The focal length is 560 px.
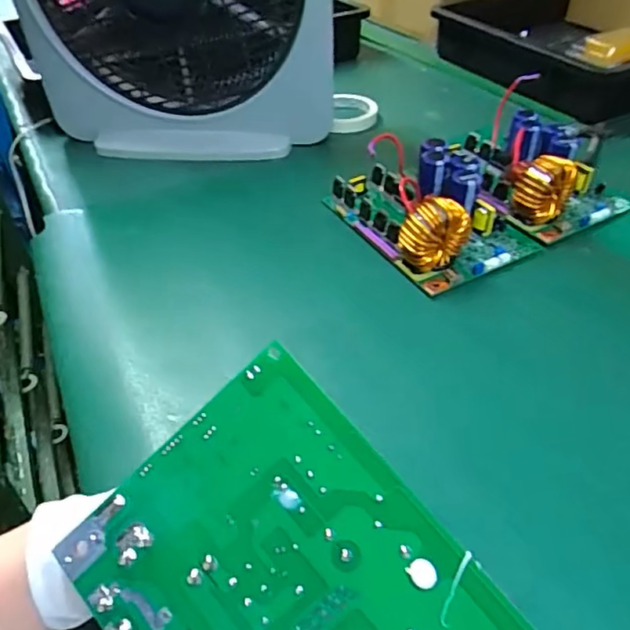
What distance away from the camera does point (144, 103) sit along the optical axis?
71.7 cm

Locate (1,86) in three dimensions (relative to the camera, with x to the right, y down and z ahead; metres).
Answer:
(-0.519, -0.378, 0.926)

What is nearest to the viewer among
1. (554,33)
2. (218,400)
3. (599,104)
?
(218,400)

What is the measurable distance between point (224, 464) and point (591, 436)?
1.003 ft

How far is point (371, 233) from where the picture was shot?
0.576 m

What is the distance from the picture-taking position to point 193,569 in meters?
0.235

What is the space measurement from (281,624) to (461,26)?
92.8 cm

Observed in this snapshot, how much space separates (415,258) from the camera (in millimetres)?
509

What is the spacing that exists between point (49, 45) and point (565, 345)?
0.661m

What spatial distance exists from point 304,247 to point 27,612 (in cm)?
38.3

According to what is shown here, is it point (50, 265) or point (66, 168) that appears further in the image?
point (66, 168)

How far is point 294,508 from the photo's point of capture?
0.233 metres

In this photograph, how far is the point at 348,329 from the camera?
489 mm

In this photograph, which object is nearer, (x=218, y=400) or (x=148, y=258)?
(x=218, y=400)

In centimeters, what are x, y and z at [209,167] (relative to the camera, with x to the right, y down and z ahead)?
(-13.4, -18.8, 71.1)

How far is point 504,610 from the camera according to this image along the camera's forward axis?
8.33 inches

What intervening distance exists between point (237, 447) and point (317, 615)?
7.4 cm

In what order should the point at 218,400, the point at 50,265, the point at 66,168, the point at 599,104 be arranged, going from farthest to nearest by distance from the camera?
1. the point at 599,104
2. the point at 66,168
3. the point at 50,265
4. the point at 218,400

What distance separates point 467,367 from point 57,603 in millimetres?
327

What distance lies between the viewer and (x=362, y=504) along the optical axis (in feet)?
0.749

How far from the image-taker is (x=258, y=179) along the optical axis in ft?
2.221

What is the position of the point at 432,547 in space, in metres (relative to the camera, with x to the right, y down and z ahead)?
(0.046, 0.091, 0.220)

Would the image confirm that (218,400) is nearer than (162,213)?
Yes
